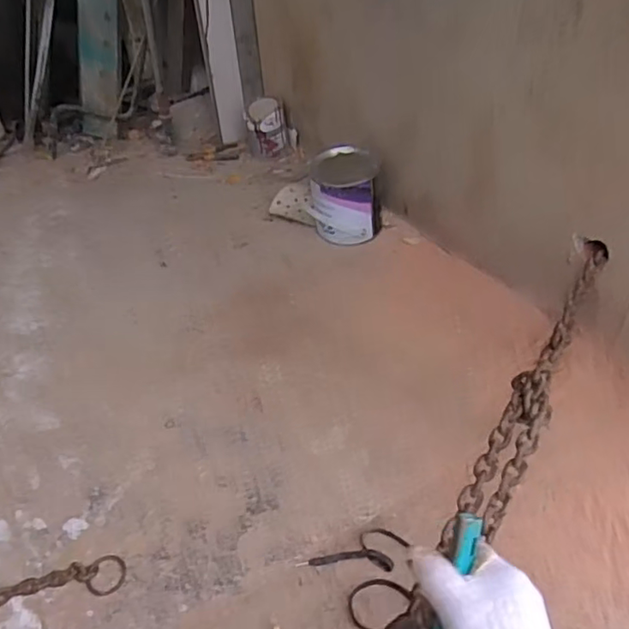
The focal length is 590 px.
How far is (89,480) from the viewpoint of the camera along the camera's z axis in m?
0.88

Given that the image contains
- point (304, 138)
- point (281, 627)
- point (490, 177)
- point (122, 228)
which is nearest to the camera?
point (281, 627)

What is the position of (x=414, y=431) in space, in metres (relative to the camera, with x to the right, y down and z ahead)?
(0.157, 0.184, 0.933)

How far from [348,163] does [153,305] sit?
502 mm

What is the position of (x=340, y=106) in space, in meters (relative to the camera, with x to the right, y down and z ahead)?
(0.059, -0.469, 1.335)

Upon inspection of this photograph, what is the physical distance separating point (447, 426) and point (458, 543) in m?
0.47

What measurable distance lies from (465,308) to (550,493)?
0.38 m

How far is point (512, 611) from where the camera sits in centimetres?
43.8

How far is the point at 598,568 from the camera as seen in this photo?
762 mm

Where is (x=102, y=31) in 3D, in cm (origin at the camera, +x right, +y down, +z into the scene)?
(-54.9, -73.3, 153.1)

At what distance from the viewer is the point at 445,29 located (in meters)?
0.99

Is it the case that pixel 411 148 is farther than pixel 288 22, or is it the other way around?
pixel 288 22

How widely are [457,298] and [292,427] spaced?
41.6cm

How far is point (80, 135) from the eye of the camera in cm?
167.6

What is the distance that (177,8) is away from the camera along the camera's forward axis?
5.435 ft

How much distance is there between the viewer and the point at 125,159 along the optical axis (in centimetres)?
159.7

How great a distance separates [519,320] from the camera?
3.508 feet

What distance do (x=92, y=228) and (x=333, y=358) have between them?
2.332 ft

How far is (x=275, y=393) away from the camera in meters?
0.99

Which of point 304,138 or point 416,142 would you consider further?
point 304,138

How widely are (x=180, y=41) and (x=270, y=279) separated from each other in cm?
92.1

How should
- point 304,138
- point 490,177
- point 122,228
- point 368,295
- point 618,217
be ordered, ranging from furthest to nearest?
1. point 304,138
2. point 122,228
3. point 368,295
4. point 490,177
5. point 618,217

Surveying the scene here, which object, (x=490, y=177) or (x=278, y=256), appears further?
(x=278, y=256)
